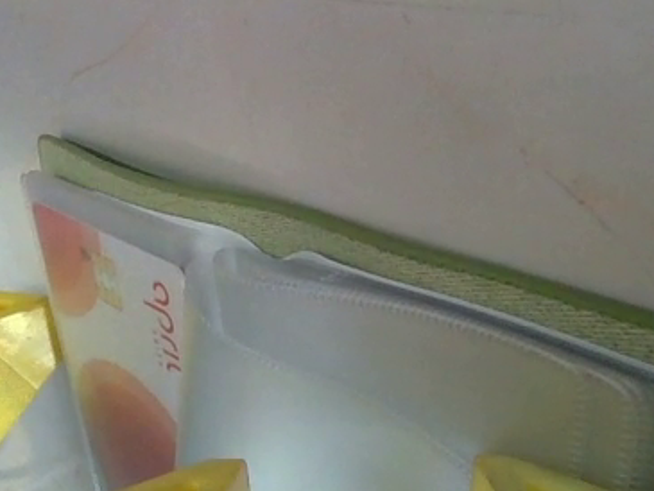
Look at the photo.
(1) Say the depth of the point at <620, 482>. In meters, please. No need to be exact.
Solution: 0.08
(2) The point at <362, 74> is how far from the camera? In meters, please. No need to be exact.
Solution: 0.09
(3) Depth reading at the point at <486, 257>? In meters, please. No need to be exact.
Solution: 0.09
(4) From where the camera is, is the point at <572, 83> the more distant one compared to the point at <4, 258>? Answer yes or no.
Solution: no
